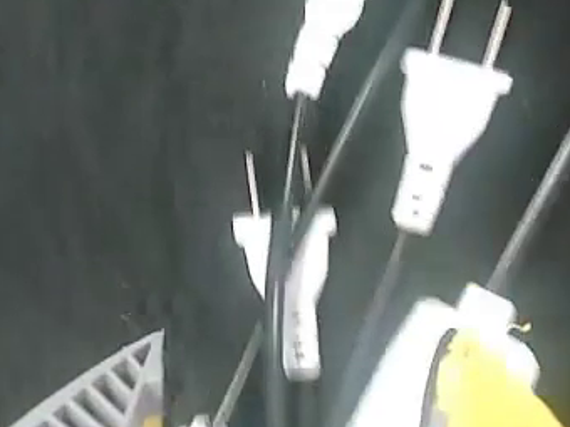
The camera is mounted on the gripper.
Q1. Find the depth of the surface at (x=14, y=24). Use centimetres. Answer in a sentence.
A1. From where the picture was taken, the surface at (x=14, y=24) is about 16.9 cm away.

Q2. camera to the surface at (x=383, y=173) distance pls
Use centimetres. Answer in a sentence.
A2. Looking through the camera, the surface at (x=383, y=173) is about 17.2 cm away.

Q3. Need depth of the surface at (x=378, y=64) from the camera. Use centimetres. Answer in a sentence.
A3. The distance between the lens and the surface at (x=378, y=64) is 16.9 cm.

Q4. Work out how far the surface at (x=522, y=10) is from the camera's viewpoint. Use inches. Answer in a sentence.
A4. Relative to the camera, the surface at (x=522, y=10) sits at a depth of 6.7 in.

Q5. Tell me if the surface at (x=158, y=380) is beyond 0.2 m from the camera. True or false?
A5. False.

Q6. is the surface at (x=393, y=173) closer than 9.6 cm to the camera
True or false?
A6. False.

